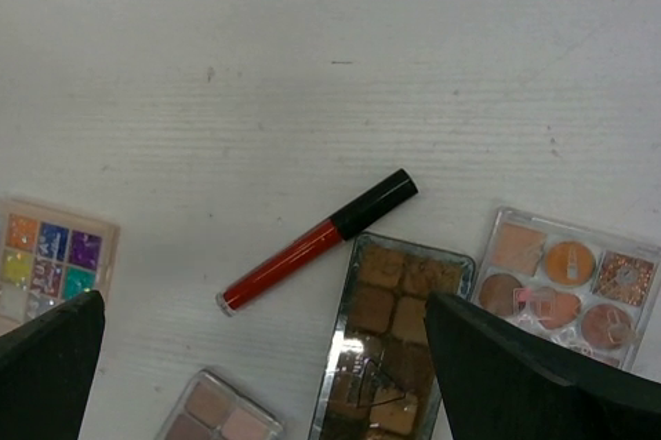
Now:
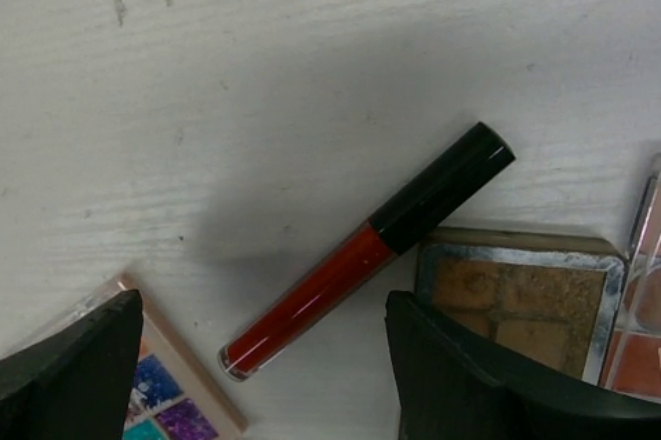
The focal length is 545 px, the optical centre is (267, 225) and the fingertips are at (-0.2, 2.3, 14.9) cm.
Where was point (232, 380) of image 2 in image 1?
[224, 314]
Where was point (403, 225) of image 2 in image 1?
[350, 223]
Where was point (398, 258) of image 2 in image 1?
[344, 243]
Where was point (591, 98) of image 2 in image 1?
[465, 169]
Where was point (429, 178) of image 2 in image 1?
[368, 196]
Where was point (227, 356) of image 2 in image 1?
[223, 297]
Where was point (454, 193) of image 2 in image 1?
[381, 208]
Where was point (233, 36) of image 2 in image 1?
[272, 98]
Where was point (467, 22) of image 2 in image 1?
[402, 115]
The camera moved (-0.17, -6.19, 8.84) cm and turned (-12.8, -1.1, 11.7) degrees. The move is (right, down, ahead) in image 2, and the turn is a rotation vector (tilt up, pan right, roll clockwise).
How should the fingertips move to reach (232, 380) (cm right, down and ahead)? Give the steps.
Same point in image 1: (224, 314)
Lens distortion: small
Without the rotation = (224, 314) rotated by (12.8, 1.1, -11.7) degrees = (241, 198)
Disparity in y = 198 − 380 = -182 px
Pixels from centre = 198 − 225 = -27 px
Depth = (focal length × move down − pixels from centre × move ahead) / disparity = (545 × (-6.19) − (-27) × 8.84) / (-182) = (-3373.55 − (-238.68)) / (-182) = -3134.87 / (-182) = 17.2 cm
Right of the camera = (x − centre x) × depth / focal length = (232 − 267) × 17.2 / 545 = -1.1 cm
Down from the camera = (y − centre y) × depth / focal length = (380 − 225) × 17.2 / 545 = 4.9 cm
From the fingertips = (right, down, depth) − fingertips = (-1.1, 4.9, 17.2) − (-0.2, 2.3, 14.9) = (-0.9, 2.6, 2.3) cm
Would the fingertips close on that exact spot? no
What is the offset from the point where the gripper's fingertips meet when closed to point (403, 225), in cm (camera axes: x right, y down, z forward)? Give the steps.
Same point in image 1: (350, 223)
Lens distortion: small
Without the rotation = (350, 223) rotated by (12.8, 1.1, -11.7) degrees = (348, 81)
Disparity in y = 81 − 225 = -144 px
Pixels from centre = 81 − 225 = -144 px
Depth = (focal length × move down − pixels from centre × move ahead) / disparity = (545 × (-6.19) − (-144) × 8.84) / (-144) = (-3373.55 − (-1272.96)) / (-144) = -2100.59 / (-144) = 14.6 cm
Right of the camera = (x − centre x) × depth / focal length = (403 − 267) × 14.6 / 545 = 3.6 cm
Down from the camera = (y − centre y) × depth / focal length = (225 − 225) × 14.6 / 545 = 0.0 cm
From the fingertips = (right, down, depth) − fingertips = (3.6, 0.0, 14.6) − (-0.2, 2.3, 14.9) = (3.8, -2.3, -0.3) cm
Would the fingertips close on that exact spot? no
